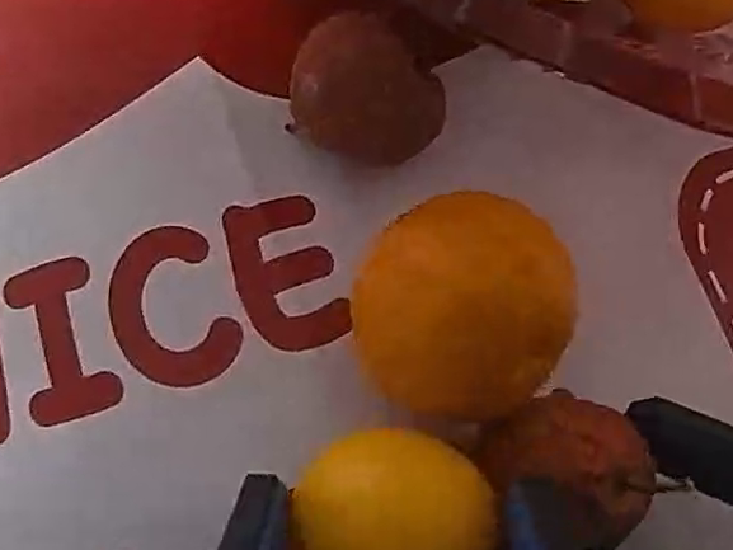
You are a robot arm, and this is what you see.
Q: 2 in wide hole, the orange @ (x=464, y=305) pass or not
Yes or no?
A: yes
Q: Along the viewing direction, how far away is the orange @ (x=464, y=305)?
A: 123 mm
